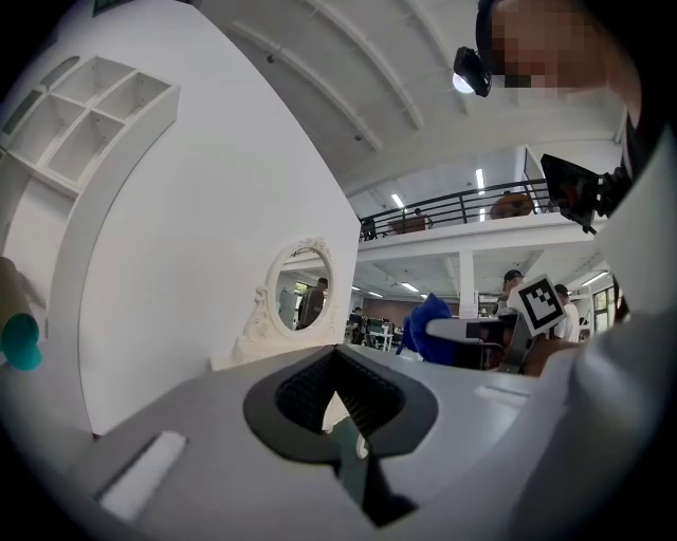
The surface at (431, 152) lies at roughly 3.323 m from the camera.
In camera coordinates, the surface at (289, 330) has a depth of 0.922 m.
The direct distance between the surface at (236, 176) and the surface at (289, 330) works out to 0.966 m.
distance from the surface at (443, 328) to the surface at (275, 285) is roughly 0.857 m
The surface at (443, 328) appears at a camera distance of 0.174 m.
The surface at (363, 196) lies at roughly 5.380 m from the camera.
